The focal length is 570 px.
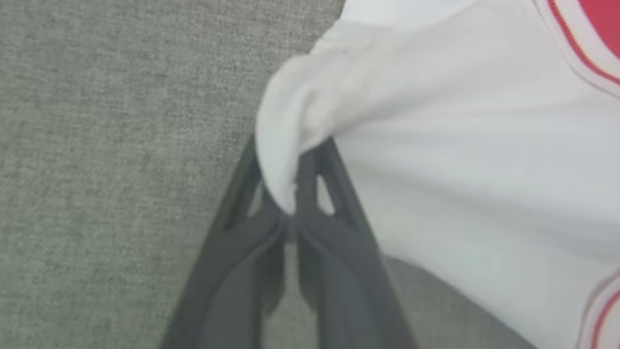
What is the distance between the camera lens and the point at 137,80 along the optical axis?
150 millimetres

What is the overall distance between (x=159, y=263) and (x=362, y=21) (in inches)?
3.56

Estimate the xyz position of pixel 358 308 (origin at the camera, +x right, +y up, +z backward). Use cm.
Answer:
(0.6, -1.6, -7.1)

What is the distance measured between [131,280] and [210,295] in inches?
3.18

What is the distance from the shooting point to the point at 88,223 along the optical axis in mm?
143

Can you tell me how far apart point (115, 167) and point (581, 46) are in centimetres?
14.9

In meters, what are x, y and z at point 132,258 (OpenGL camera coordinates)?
(-0.044, -0.021, -0.144)

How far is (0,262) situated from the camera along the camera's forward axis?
13.7 cm

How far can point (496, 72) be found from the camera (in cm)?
15.6

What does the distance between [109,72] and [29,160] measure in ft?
0.10

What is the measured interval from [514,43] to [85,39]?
4.92 inches

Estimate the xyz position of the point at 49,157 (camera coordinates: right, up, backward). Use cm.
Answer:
(-6.6, 0.4, -14.2)

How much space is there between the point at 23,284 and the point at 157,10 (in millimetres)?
78

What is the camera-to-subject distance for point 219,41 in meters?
0.16

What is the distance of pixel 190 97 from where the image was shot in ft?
0.50

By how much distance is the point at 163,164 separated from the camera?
0.15 metres

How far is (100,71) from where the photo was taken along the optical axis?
0.485 feet

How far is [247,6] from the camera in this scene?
161 millimetres
